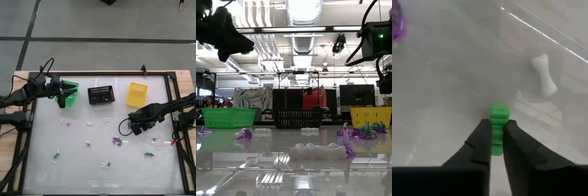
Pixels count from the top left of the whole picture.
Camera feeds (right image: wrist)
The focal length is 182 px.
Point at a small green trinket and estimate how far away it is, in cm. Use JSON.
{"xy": [498, 118], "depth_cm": 10.5}
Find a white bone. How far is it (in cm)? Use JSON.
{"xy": [544, 72], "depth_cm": 10.7}
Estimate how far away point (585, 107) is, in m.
0.12
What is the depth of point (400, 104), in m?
0.11
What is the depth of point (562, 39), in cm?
10.1
